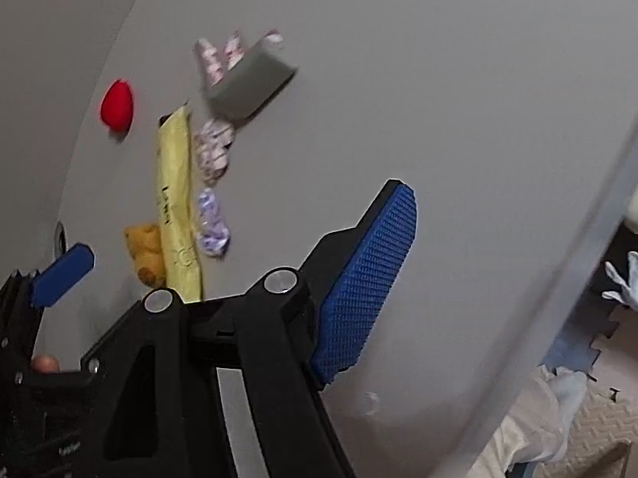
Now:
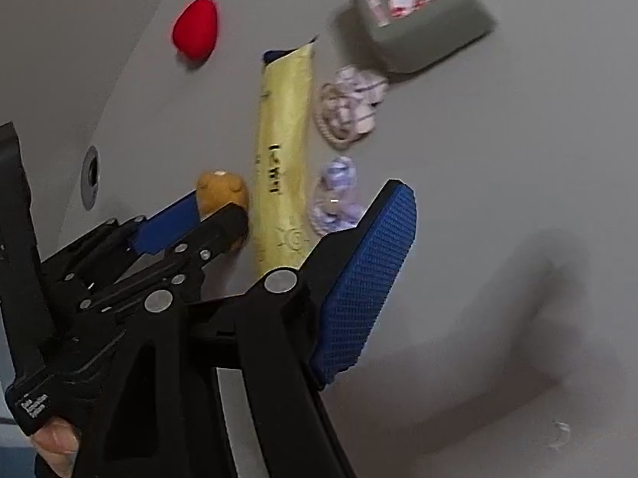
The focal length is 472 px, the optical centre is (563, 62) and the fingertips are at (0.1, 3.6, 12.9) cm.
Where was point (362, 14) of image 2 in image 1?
[203, 78]
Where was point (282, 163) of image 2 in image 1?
[170, 200]
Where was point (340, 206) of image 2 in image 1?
[209, 227]
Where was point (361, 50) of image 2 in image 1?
[212, 105]
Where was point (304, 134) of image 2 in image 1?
[188, 176]
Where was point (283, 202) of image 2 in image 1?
[174, 230]
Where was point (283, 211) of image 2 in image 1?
[174, 237]
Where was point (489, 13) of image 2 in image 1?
[284, 63]
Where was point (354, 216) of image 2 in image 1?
[218, 233]
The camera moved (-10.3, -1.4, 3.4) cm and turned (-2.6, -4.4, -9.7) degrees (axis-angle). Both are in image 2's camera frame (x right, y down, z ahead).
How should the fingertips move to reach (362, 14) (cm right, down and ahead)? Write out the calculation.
Same point in image 1: (203, 78)
Lens distortion: too large to triangulate
Estimated depth: about 20.5 cm
Right of the camera: about -9.4 cm
Down from the camera: about -2.3 cm
Offset = (right, down, depth) - fingertips = (-9.4, -2.3, 20.5) - (0.1, 3.6, 12.9) = (-9.5, -5.9, 7.6) cm
Between the fingers? no
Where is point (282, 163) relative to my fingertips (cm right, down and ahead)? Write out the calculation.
Same point in image 1: (170, 200)
Lens distortion: too large to triangulate
Estimated depth: about 19.5 cm
Right of the camera: about -13.7 cm
Down from the camera: about 4.9 cm
Offset = (right, down, depth) - fingertips = (-13.7, 4.9, 19.5) - (0.1, 3.6, 12.9) = (-13.8, 1.3, 6.6) cm
Between the fingers? no
